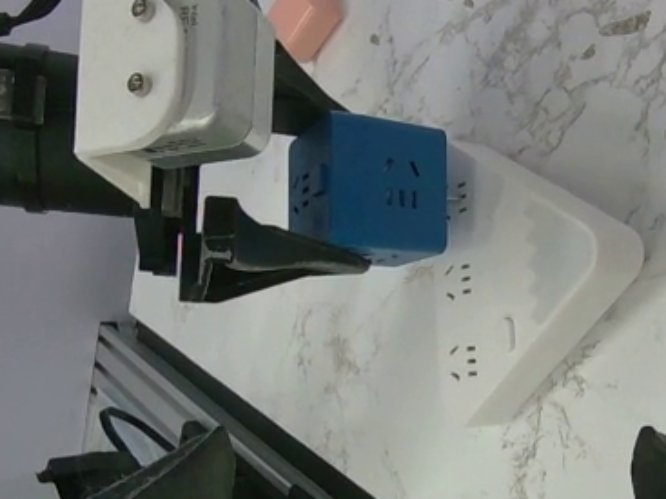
the blue cube socket width - 75 millimeters.
Distance (the blue cube socket near (x=367, y=176), the pink block near (x=307, y=11)) - 215 millimeters.
depth of the pink block - 461 millimeters.
